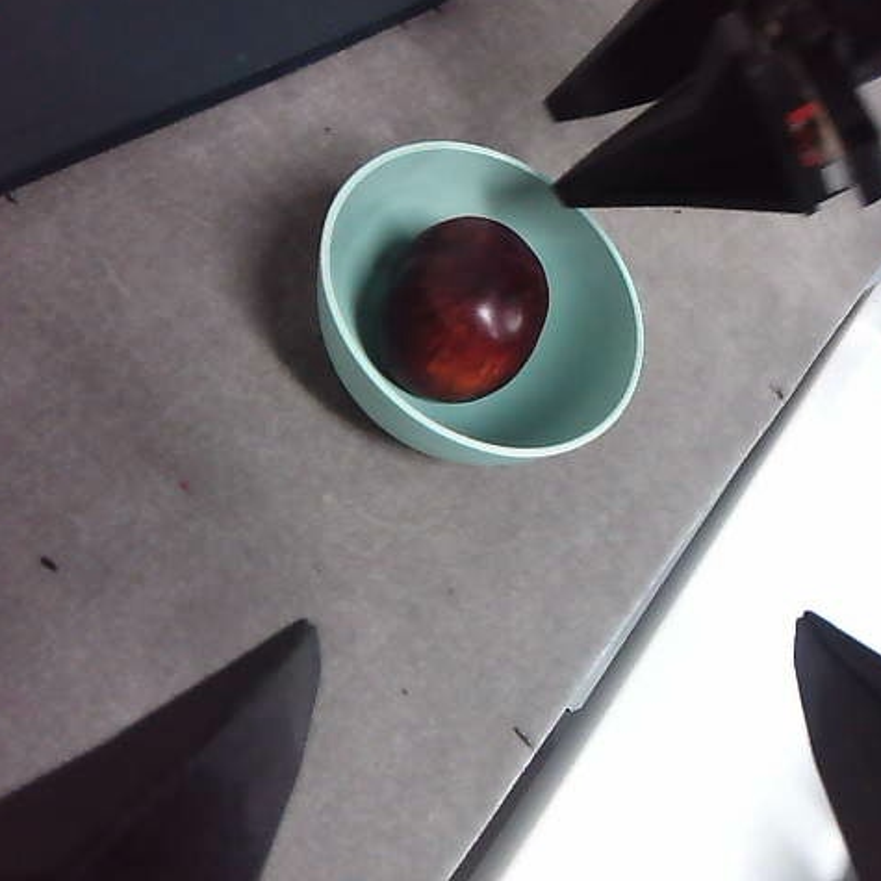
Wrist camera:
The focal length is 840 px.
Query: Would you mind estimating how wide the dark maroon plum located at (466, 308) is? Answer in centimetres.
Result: 5.3 cm.
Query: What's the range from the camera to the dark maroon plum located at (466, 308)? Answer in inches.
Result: 11.1 in.
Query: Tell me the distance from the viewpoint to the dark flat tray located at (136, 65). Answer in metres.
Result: 0.308 m.
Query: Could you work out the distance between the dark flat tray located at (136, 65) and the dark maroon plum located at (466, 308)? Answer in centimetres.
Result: 15.6 cm.
